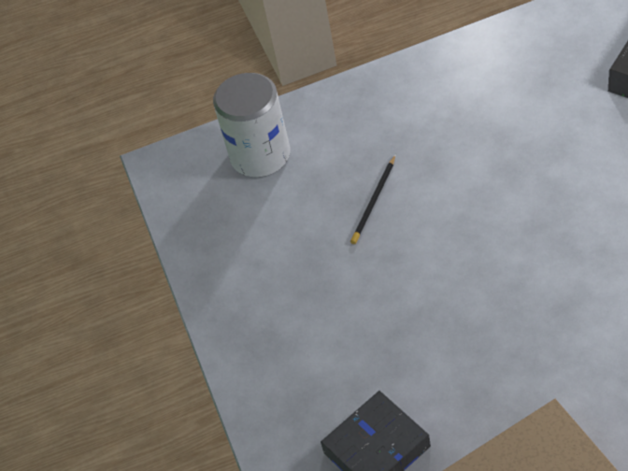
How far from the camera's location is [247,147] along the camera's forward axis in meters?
1.484

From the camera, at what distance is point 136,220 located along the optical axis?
269.6cm

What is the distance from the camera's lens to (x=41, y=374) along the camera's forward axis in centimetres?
250.1

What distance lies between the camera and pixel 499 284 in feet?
4.585

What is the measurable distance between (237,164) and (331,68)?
1.392 m

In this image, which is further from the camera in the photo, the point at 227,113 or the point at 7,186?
the point at 7,186

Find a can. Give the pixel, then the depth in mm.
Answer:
[251,124], 1453 mm

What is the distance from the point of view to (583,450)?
1234 mm

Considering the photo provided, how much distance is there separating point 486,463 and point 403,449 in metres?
0.083

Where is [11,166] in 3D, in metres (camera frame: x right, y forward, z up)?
(-0.665, 2.834, 0.151)

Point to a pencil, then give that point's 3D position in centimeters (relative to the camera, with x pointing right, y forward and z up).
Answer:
[372,202], at (6.7, 147.9, 3.8)

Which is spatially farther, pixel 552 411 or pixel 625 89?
pixel 625 89

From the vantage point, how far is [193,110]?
285.9 centimetres

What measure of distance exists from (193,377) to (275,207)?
1011 millimetres

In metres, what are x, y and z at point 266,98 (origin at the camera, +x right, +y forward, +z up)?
(-0.054, 1.457, 0.155)

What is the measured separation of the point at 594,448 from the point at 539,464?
56mm

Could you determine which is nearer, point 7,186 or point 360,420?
point 360,420

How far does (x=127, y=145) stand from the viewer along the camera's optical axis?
2825 millimetres

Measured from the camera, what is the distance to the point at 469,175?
58.74 inches
